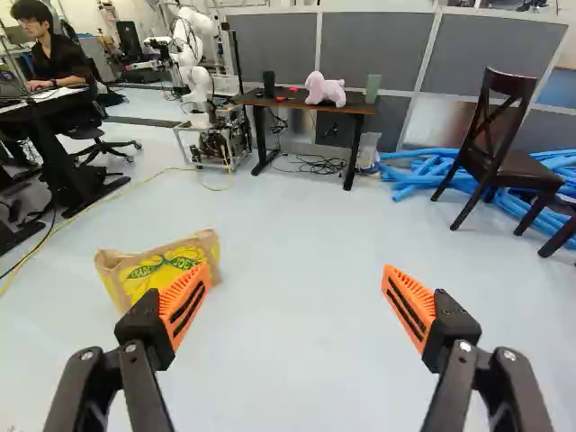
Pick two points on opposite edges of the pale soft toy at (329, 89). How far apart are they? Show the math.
True span ≈ 26.0 cm
Edges: (305, 86), (344, 91)
Span in the image = √((344 − 305)² + (91 − 86)²) = 39 px
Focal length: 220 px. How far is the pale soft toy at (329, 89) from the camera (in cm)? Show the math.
Depth = focal length × true span / span in the image = 220 × 26.0 / 39 = 146.7 cm
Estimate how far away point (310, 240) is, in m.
1.382
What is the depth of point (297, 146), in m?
2.336
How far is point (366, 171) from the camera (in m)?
1.969
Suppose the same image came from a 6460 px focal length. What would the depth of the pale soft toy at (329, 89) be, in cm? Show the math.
Depth = focal length × true span / span in the image = 6460 × 26.0 / 39 = 4306.7 cm
